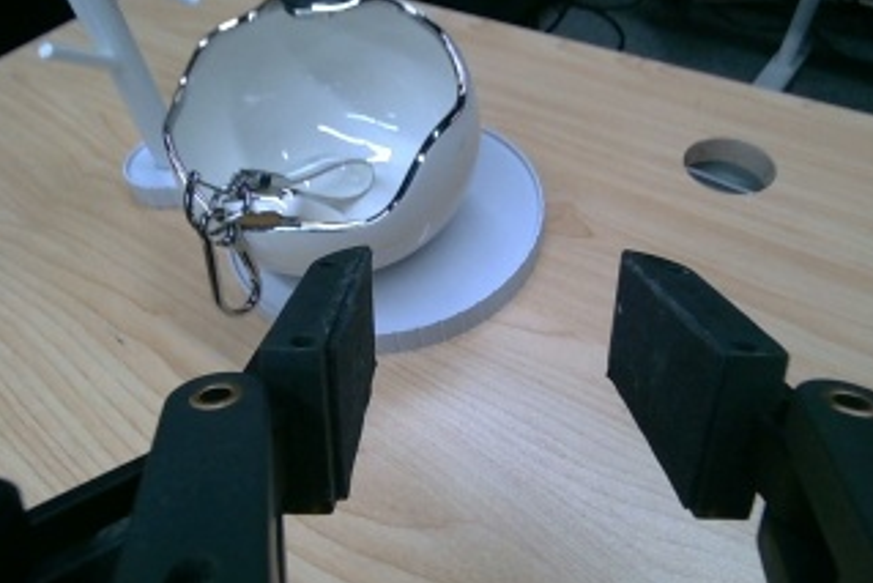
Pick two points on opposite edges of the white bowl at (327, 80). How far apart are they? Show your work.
Physical size ≈ 13.1 cm
Opposite edges: (165, 144), (478, 114)
Size in pixels = √((478 - 165)² + (144 - 114)²) = 314 px
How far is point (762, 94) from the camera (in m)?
0.378
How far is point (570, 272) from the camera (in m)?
0.296
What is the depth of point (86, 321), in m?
0.302
